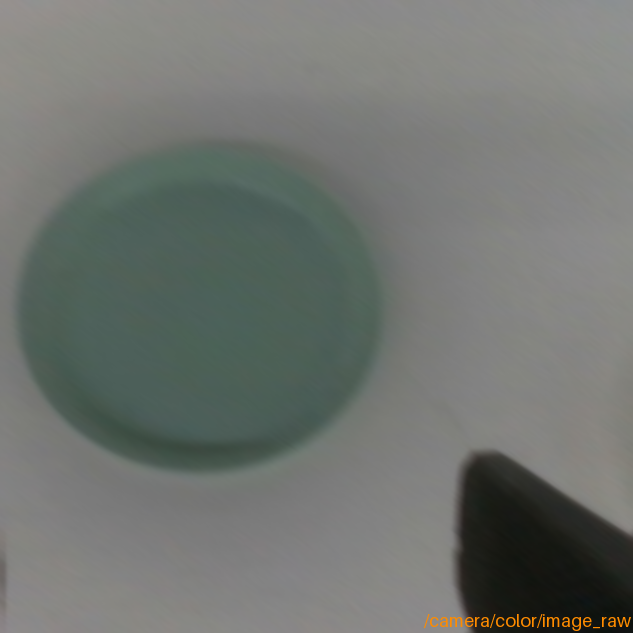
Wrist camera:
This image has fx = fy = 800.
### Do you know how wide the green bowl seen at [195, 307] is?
18.5 cm

